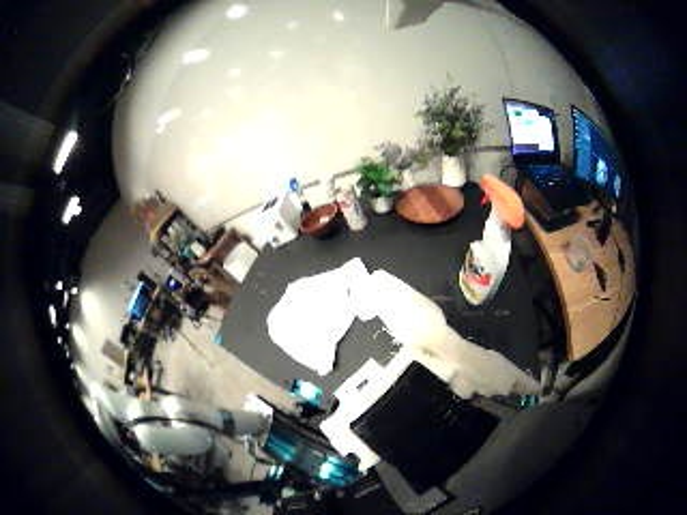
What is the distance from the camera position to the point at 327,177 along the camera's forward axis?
65.6 centimetres

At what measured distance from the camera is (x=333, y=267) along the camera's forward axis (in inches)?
22.92

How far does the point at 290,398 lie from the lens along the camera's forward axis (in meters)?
0.942

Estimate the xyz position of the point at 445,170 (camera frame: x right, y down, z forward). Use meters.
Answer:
(0.416, -0.339, 0.539)

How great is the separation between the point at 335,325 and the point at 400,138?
2.511ft

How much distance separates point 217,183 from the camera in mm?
1046

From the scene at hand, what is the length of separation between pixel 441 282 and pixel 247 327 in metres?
0.690

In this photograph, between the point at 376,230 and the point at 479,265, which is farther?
the point at 376,230

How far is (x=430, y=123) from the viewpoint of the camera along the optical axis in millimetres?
431

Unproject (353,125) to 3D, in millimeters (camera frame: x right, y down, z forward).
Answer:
(50, -576, 604)

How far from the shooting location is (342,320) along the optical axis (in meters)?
0.417

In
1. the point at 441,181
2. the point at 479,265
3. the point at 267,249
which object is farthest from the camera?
the point at 267,249

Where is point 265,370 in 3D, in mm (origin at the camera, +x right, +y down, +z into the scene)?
(-239, 361, 410)

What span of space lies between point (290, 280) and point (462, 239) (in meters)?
0.633

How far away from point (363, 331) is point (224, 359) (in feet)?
6.603

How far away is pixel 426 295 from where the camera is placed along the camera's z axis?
1.263ft

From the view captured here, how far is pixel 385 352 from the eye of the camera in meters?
0.336

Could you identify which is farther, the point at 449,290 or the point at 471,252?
the point at 449,290

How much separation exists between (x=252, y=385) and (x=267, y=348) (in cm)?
123.4

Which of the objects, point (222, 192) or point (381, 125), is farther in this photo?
point (222, 192)

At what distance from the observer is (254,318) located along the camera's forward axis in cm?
57.2

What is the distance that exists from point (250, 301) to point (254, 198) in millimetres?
814

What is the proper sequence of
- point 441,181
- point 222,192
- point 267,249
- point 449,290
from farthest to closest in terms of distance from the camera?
point 222,192 > point 267,249 > point 441,181 > point 449,290
